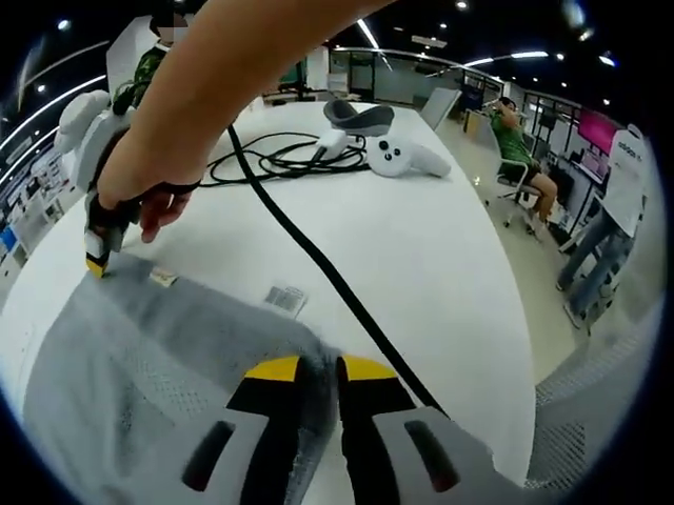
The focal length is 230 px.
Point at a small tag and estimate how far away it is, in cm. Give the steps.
Pixel: (284, 298)
Endpoints: (280, 310), (292, 286)
Apparent size = sqrt((292 - 280)^2 + (310 - 286)^2) = 27 px
Real size ≈ 2.0 cm
Distance = focal length * real size / apparent size = 230 * 2.0 / 27 = 17.0 cm
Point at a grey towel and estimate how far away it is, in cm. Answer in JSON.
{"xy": [157, 359], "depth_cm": 11.5}
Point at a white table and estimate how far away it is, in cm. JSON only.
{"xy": [443, 264], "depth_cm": 18.3}
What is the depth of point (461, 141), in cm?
342.1
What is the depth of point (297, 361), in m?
0.101
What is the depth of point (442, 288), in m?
0.164
